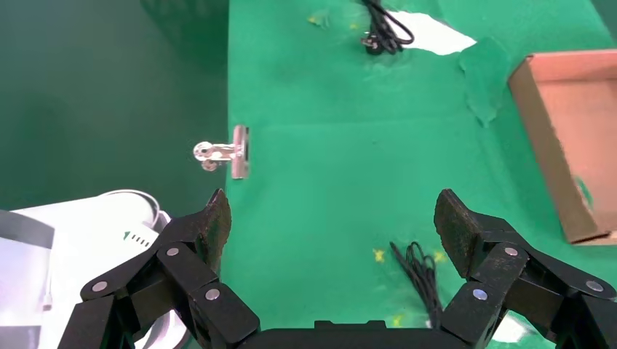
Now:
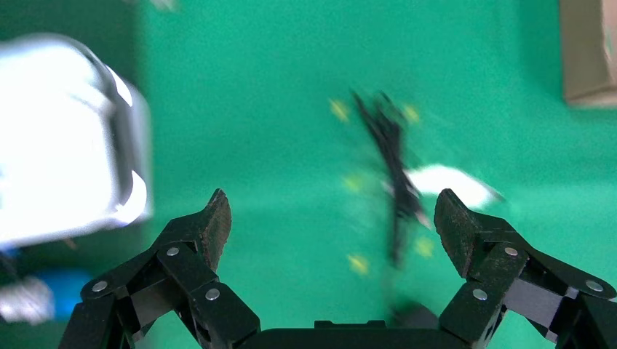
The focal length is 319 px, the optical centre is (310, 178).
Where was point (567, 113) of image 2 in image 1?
[576, 253]
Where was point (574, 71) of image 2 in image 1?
[569, 220]
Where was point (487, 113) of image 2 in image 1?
hidden
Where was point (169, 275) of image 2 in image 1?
on the gripper
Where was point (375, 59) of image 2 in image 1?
[408, 217]
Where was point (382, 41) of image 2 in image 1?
[411, 203]
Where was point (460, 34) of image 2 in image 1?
[471, 195]
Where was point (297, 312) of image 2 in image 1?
out of view
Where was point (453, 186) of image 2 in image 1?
hidden
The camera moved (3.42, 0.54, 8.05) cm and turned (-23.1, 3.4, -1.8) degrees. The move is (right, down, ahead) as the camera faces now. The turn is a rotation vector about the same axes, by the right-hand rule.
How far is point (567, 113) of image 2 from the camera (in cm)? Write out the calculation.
Same point in image 1: (576, 253)
Lens distortion: small
With the camera's turn undone = (576, 253) rotated by (23.1, -3.4, 1.8) degrees = (541, 130)
Disparity in x = 541 − 567 = -26 px
Pixels from centre = 541 − 310 = 231 px
Depth = (focal length × move right − pixels from centre × move ahead) / disparity = (319 × 3.42 − 231 × 8.05) / (-26) = (1090.98 − 1859.55) / (-26) = -768.57 / (-26) = 29.6 cm
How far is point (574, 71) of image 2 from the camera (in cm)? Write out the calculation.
Same point in image 1: (569, 220)
Lens distortion: small
With the camera's turn undone = (569, 220) rotated by (23.1, -3.4, 1.8) degrees = (545, 98)
Disparity in x = 545 − 574 = -29 px
Pixels from centre = 545 − 310 = 235 px
Depth = (focal length × move right − pixels from centre × move ahead) / disparity = (319 × 3.42 − 235 × 8.05) / (-29) = (1090.98 − 1891.75) / (-29) = -800.77 / (-29) = 27.6 cm
